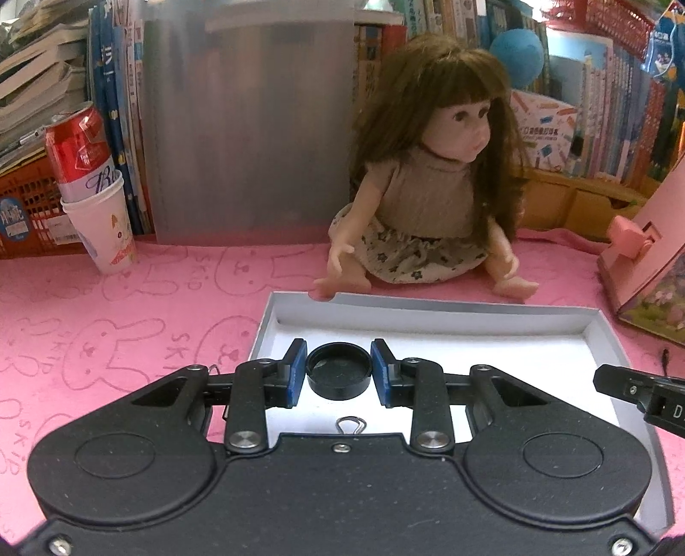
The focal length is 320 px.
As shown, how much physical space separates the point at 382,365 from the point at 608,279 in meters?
0.356

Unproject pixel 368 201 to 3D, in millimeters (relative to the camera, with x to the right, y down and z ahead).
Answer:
(25, -63, 289)

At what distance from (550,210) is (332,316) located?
1.128 feet

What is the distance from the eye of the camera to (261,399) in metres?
0.079

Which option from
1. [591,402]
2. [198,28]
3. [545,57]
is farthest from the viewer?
[545,57]

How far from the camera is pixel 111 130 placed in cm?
25.6

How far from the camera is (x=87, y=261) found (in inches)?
11.93

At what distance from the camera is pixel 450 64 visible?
0.187 meters

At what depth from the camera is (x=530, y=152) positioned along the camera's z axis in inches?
13.09

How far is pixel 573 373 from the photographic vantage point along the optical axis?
0.214 m

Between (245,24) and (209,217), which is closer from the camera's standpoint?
(245,24)

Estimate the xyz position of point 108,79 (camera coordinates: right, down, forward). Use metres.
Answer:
(-0.243, -0.199, 0.220)

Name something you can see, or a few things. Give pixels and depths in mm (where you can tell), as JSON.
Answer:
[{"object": "paper cup", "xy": [102, 222], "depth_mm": 253}, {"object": "shallow white box", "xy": [428, 304], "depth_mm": 236}, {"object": "black round cap", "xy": [338, 378], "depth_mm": 146}, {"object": "wire clip", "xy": [351, 425]}, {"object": "doll", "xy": [428, 179], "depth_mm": 266}, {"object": "grey plastic bin", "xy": [248, 128], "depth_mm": 301}]

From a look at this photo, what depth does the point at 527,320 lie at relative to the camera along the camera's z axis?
9.39 inches

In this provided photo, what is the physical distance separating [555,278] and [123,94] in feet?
1.732

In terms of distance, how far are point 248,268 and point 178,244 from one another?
0.331 ft

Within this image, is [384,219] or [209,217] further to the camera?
[209,217]

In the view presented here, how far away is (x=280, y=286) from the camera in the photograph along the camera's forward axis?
0.291 meters
